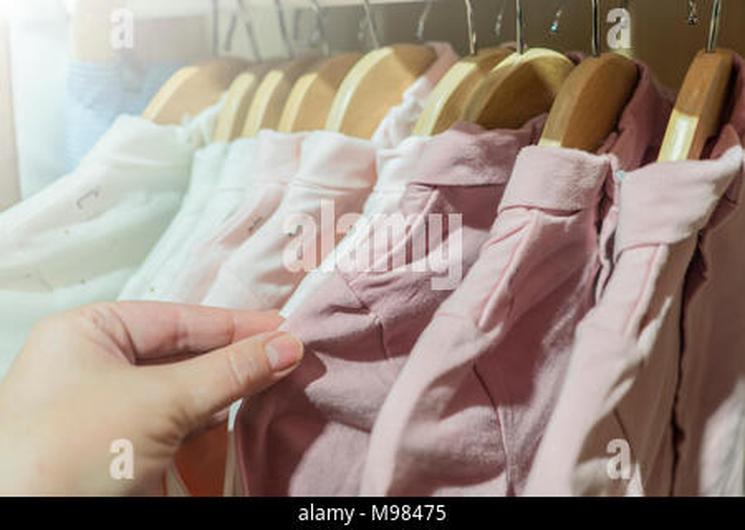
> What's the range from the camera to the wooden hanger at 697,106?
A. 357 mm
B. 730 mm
B
